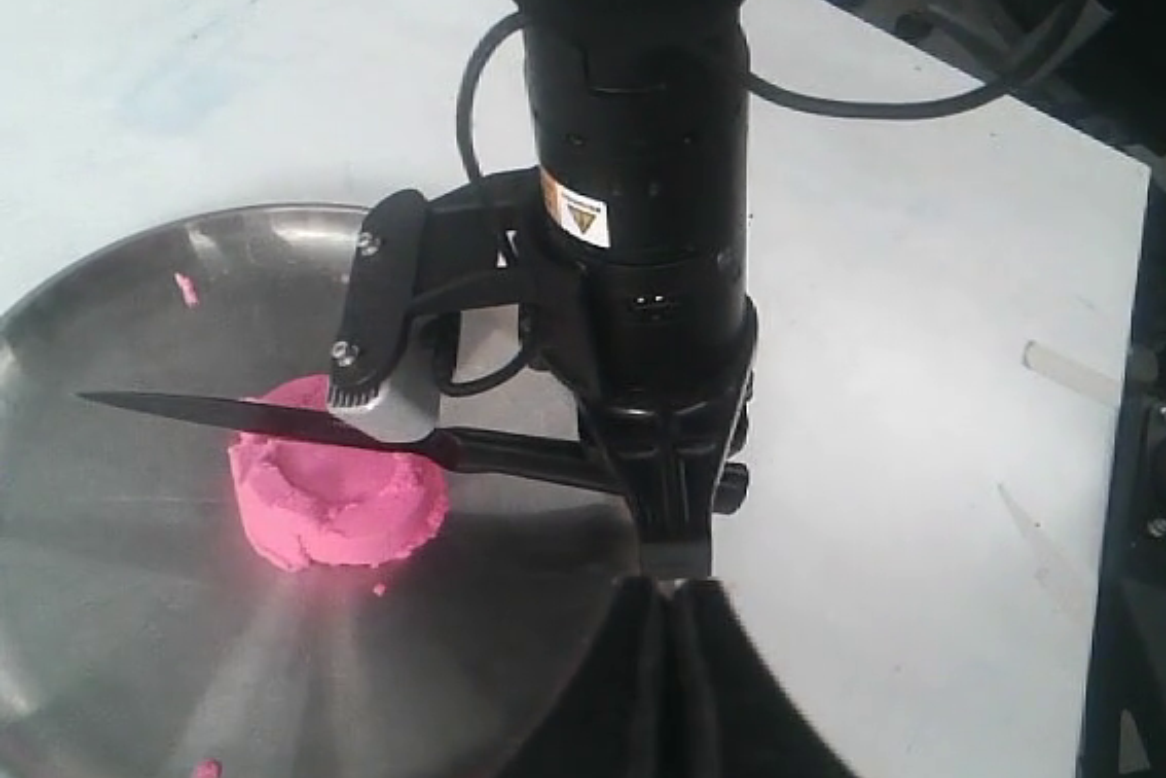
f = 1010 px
<question>What depth does the camera see the pink dough at (cm)? Round it.</question>
<answer>Depth: 35 cm.</answer>
<question>Work out how long the pink dough is. (in cm) Round it.</question>
<answer>That's around 7 cm.</answer>
<question>Could you tell me the width of the pink dough (cm)? Round it.</question>
<answer>I'd put it at 4 cm.</answer>
<question>Could you tell me how far apart the pink dough at (340,497) and the steel plate at (124,655) really are (cm)? Round it.</question>
<answer>I get 8 cm.</answer>
<question>Depth to the steel plate, please. (in cm) Round it.</question>
<answer>It's 33 cm away.</answer>
